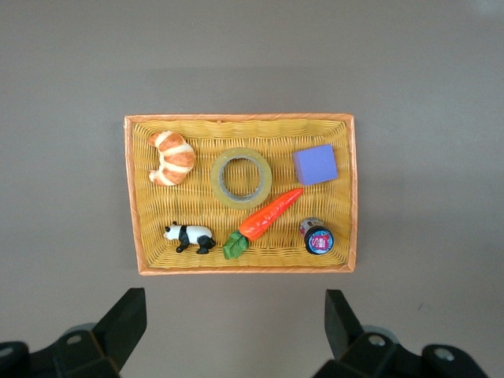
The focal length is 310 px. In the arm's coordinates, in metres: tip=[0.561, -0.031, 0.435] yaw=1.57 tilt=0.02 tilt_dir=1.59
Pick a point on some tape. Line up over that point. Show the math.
Tape: at (244, 202)
Spot straight below the gripper: (245, 207)
Offset right in the picture ≈ -0.002 m
Offset up in the picture ≈ 0.010 m
Picture right, in the arm's axes = (cos(yaw), sin(yaw)) = (cos(1.57), sin(1.57)) = (0.001, 1.000)
Picture up, in the arm's axes = (-sin(yaw), cos(yaw)) = (-1.000, 0.001)
Move = offset right × picture right + offset up × picture up = -0.002 × (0.001, 1.000) + 0.010 × (-1.000, 0.001) = (-0.010, -0.002) m
New position = tip + move = (0.561, -0.031) + (-0.010, -0.002) = (0.551, -0.033) m
Length of the move = √((-0.010)² + (-0.002)²) = 0.010 m
Already lined up (within 0.02 m)? 0.010 < 0.02, so yes
